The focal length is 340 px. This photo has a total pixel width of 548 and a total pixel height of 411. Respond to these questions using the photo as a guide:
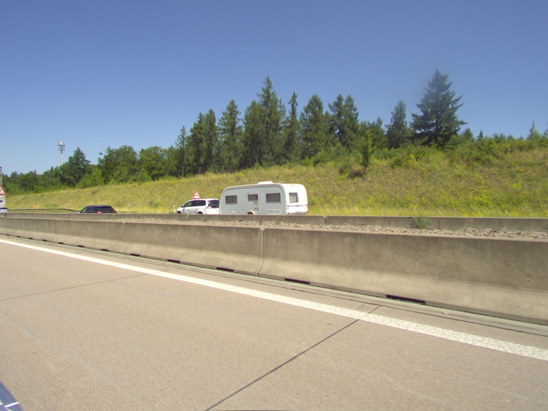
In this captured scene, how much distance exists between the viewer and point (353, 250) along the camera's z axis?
6.05 m

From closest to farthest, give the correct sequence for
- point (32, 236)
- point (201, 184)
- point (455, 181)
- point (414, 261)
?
point (414, 261)
point (32, 236)
point (455, 181)
point (201, 184)

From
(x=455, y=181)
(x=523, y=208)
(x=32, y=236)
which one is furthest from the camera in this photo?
(x=455, y=181)

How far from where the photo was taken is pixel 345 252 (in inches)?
242

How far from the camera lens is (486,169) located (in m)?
28.2

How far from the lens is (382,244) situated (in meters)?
5.72

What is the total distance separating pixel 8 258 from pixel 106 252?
286 cm

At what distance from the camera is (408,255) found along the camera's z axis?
18.0 ft

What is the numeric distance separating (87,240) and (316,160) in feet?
109

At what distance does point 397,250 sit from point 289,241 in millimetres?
2076

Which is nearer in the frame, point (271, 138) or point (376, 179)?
point (376, 179)

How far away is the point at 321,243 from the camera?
642 cm

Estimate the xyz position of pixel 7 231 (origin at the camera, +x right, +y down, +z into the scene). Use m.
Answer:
(-15.52, 1.46, 19.06)

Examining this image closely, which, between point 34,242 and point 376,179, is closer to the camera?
point 34,242

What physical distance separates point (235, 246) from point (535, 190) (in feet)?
82.2

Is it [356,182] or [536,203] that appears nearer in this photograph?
[536,203]

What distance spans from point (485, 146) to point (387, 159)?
8.13 meters

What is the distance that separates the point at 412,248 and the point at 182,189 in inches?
1959

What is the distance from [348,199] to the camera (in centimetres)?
3158

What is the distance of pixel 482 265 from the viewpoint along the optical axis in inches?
191

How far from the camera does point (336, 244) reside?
6.22 meters

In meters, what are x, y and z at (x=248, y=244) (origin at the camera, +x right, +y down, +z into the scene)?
(-0.56, 0.82, 7.47)

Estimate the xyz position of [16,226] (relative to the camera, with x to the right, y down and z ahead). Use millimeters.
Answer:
(-14278, 1125, 18184)
